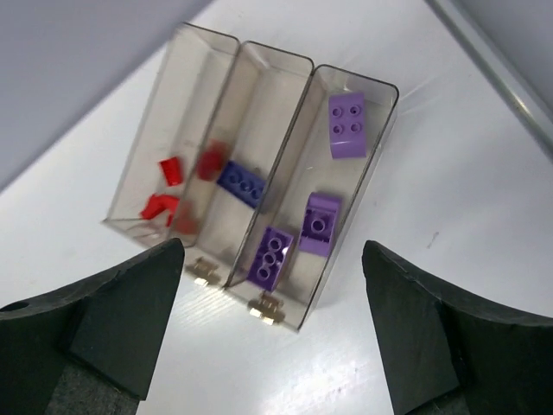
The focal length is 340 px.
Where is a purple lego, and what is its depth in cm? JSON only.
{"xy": [346, 107], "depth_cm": 30.9}
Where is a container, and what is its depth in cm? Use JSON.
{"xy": [200, 54], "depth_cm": 38.5}
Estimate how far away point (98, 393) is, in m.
0.085
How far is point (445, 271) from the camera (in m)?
0.320
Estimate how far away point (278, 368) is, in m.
0.366
